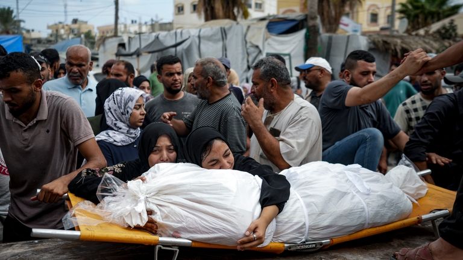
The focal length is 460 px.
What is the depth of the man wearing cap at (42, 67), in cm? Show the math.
Opposite edges: (33, 52), (47, 81)
Real span ≈ 38.2 cm
Apparent span = √((47 - 33)² + (81 - 52)²) = 32 px
Distance from the camera = focal length × real span / apparent span = 460 × 38.2 / 32 = 549.1 cm
